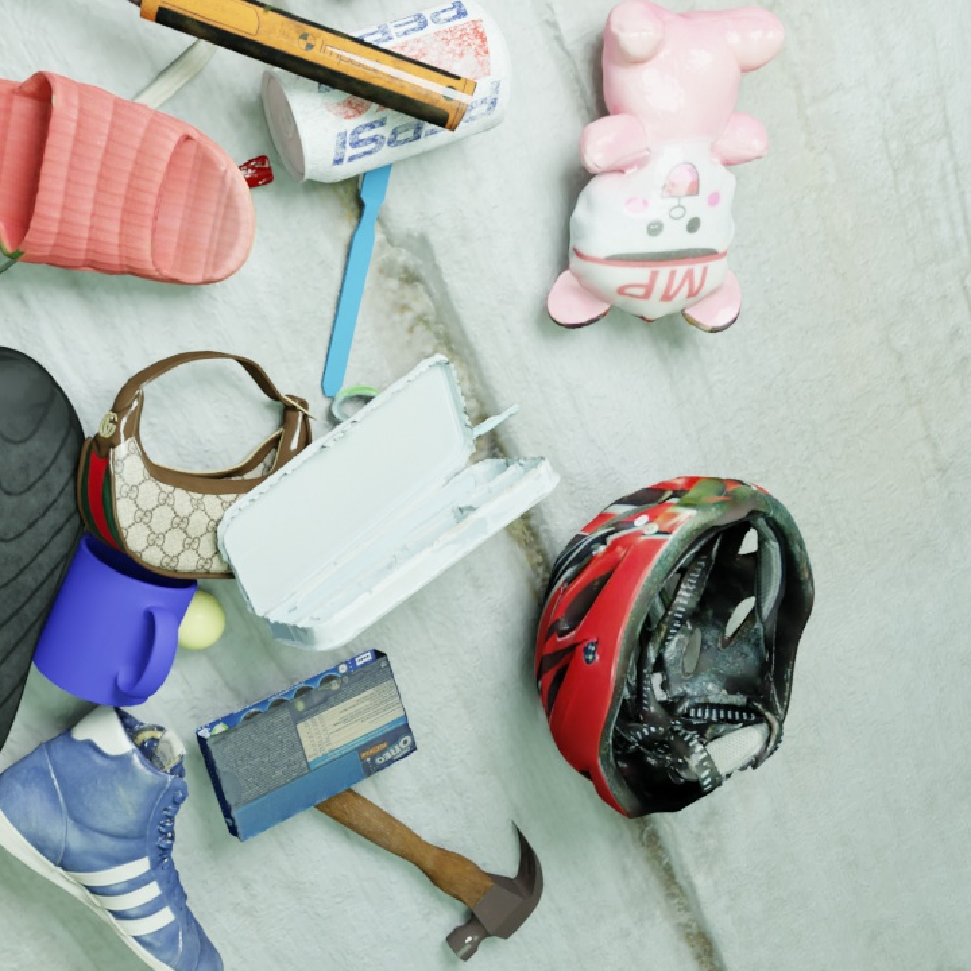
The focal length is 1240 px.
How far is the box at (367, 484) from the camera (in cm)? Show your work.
Opposite edges: (246, 605), (516, 406)
Real size across the line of sight ≈ 21.4 cm
Size in the image = √((516 − 246)² + (605 − 406)²) = 335 px
Depth = focal length × real size / size in the image = 1240 × 21.4 / 335 = 79.2 cm
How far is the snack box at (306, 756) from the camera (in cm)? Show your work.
Opposite edges: (213, 787), (402, 701)
Real size across the line of sight ≈ 14.8 cm
Size in the image = √((402 − 213)² + (787 − 701)²) = 208 px
Depth = focal length × real size / size in the image = 1240 × 14.8 / 208 = 88.2 cm
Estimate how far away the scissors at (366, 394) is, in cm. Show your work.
Opposite edges: (332, 402), (503, 422)
Real size across the line of sight ≈ 12.2 cm
Size in the image = √((503 − 332)² + (422 − 402)²) = 172 px
Depth = focal length × real size / size in the image = 1240 × 12.2 / 172 = 88.0 cm
